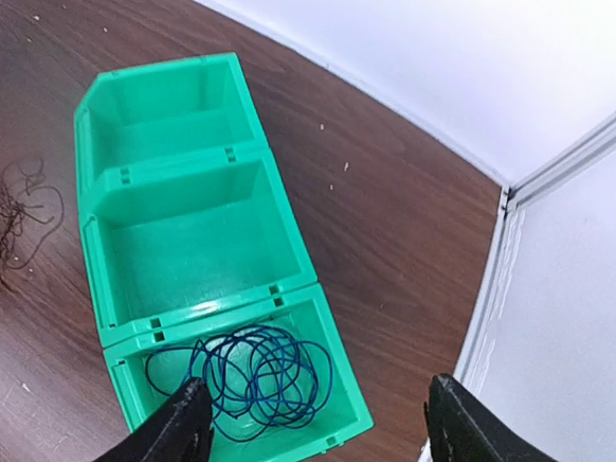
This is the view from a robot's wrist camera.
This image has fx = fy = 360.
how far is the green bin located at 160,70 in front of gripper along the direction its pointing 0.271m
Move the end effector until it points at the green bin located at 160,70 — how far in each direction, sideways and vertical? 0.151m to the left; 0.083m up
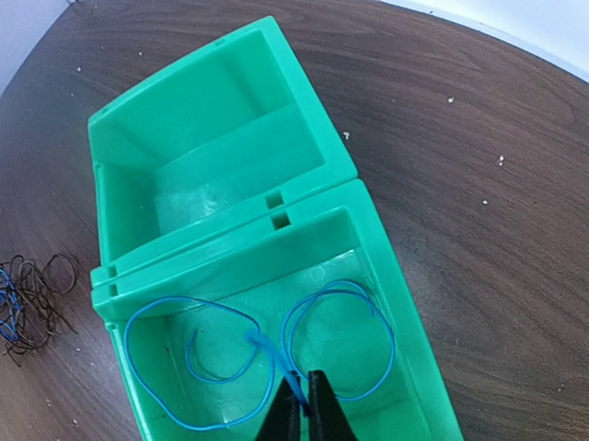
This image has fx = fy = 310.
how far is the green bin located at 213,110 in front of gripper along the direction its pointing 0.156m
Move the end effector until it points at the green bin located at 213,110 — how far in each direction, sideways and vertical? 0.063m to the left; 0.074m up
